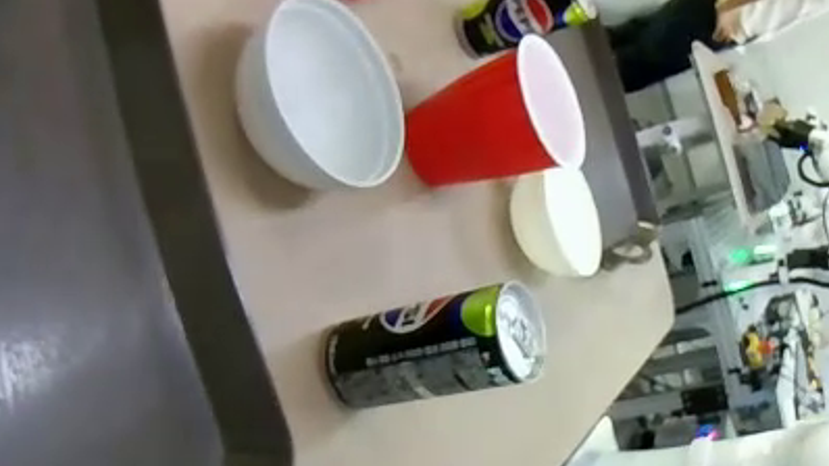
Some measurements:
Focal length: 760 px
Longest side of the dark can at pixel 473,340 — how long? approx. 5.0 in
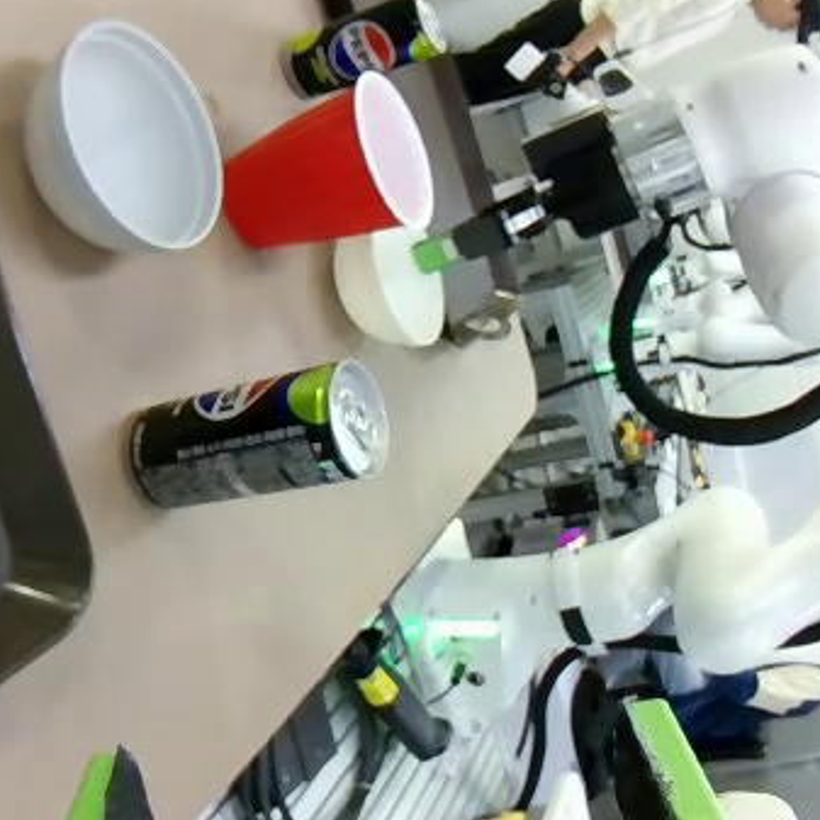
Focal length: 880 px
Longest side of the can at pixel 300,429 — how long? approx. 5.0 in
